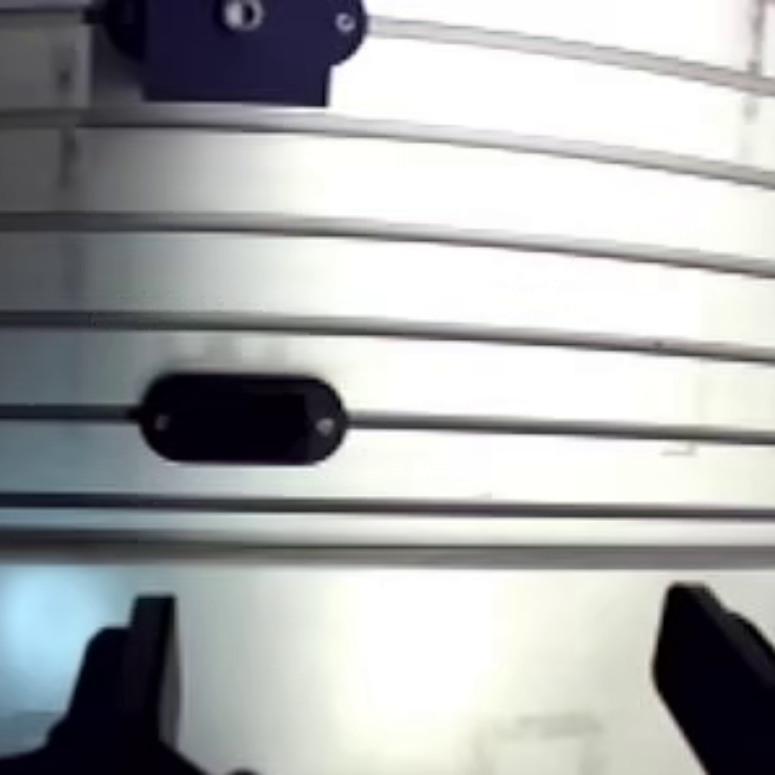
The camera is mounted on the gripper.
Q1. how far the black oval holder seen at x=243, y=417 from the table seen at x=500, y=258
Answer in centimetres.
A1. It comes to 15.2 centimetres.

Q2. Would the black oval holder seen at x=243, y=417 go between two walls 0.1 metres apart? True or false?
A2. true

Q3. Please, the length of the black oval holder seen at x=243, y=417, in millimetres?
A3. Approximately 110 millimetres.

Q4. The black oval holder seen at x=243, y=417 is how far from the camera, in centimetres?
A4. The depth is 49.7 centimetres.

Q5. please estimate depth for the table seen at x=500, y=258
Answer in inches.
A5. It's 18.8 inches away.

